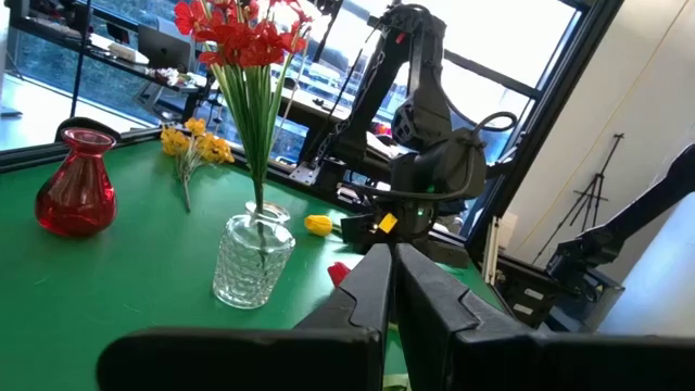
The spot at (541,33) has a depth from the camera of 306 centimeters.
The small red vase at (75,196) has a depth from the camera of 35 centimeters.
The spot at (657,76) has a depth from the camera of 291 centimeters.
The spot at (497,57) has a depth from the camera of 314 centimeters.
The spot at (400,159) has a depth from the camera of 47 centimeters.
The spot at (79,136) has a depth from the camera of 35 centimeters.
